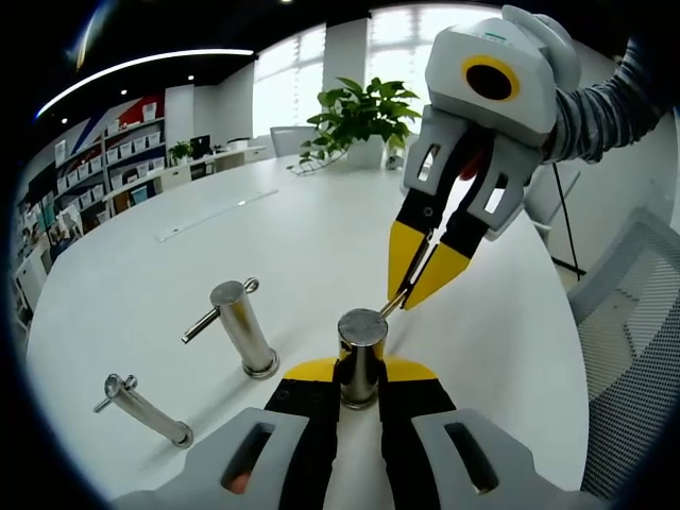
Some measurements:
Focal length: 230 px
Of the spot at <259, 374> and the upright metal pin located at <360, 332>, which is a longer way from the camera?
That's the spot at <259, 374>.

